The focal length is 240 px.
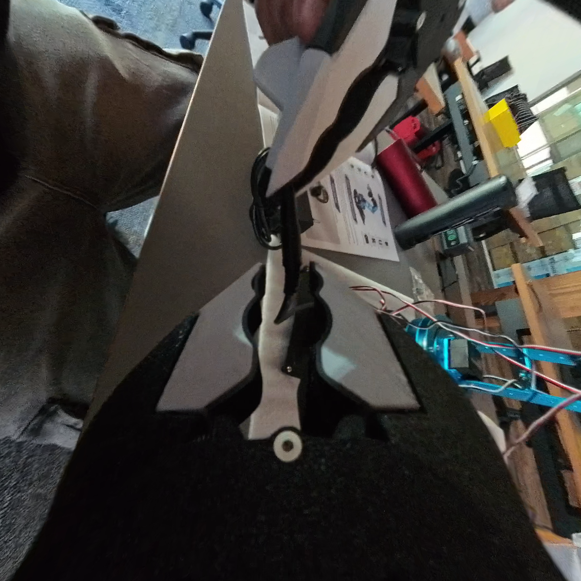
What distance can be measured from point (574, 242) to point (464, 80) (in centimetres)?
291.5

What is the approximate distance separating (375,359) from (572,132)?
553.0 cm

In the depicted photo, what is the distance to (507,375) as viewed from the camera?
282.1 cm

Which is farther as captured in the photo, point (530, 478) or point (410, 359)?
point (530, 478)

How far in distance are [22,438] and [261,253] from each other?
12.34 inches

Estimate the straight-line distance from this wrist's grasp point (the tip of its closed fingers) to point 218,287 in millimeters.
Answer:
111

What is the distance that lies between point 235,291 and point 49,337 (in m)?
0.265

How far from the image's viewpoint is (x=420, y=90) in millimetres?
865

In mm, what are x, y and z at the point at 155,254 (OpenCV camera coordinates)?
(-117, -31, 212)

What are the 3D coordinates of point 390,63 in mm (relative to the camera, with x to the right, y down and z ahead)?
(56, -127, 136)

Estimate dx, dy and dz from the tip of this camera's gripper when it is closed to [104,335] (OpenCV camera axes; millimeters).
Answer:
(-212, 67, 127)

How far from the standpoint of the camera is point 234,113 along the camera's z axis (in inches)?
12.44

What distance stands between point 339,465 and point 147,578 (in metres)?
0.034

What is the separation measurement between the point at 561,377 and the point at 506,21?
6.879 metres

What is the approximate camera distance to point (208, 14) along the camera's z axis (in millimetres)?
1372

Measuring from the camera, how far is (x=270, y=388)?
0.239 m

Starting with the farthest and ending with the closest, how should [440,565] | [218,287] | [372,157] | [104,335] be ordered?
[372,157] → [104,335] → [218,287] → [440,565]

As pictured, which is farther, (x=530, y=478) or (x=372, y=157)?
(x=530, y=478)

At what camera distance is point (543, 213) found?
186.8 centimetres

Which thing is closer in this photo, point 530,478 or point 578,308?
point 578,308

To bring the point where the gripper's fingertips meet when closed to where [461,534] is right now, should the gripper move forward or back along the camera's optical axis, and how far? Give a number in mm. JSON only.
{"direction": "back", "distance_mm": 112}

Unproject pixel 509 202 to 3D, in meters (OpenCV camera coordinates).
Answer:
(0.334, -0.134, 0.372)

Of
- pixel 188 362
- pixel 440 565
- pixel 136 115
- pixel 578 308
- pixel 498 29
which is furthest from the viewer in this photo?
pixel 498 29

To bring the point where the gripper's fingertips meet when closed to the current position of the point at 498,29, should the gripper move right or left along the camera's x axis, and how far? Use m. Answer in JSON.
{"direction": "right", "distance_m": 3.837}

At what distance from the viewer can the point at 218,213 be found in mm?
261

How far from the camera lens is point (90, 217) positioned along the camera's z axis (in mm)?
294

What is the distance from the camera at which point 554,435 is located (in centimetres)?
93.7
